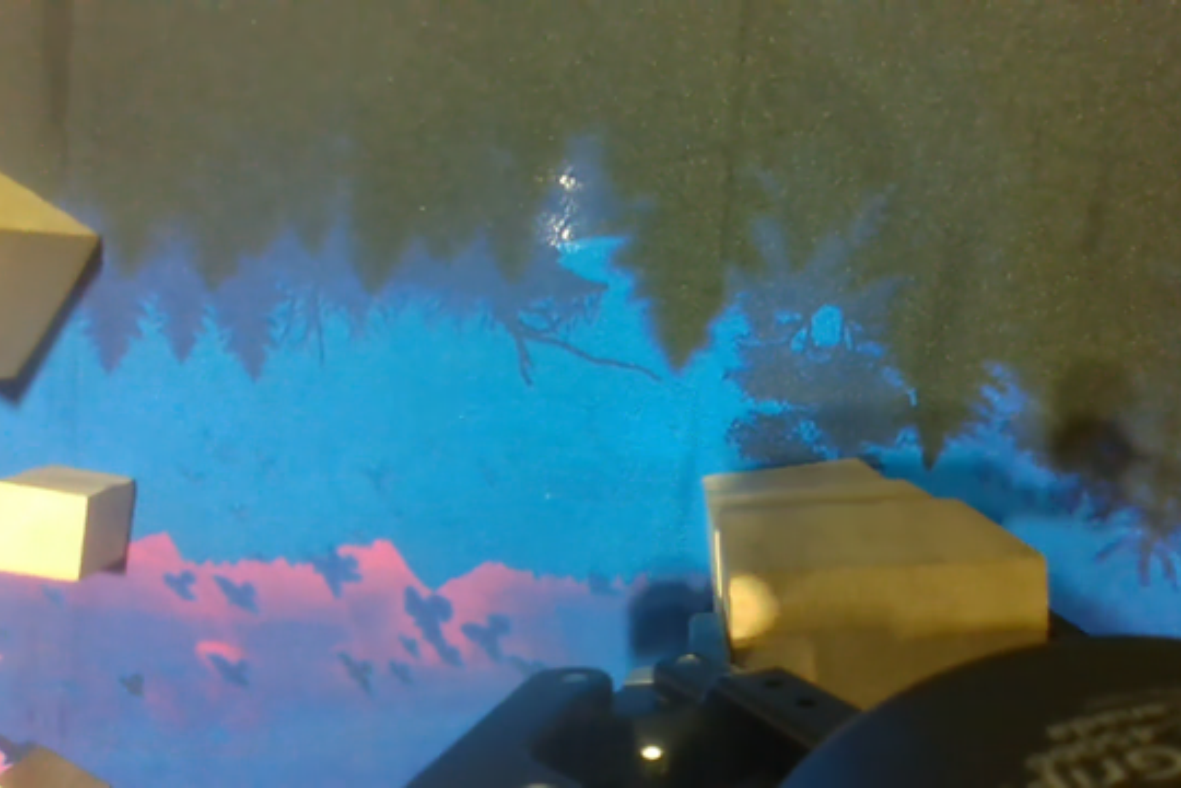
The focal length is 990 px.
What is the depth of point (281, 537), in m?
0.349
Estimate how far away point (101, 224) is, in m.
0.337
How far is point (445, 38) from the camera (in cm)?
33.9
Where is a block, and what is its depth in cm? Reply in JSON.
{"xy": [62, 506], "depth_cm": 31.5}
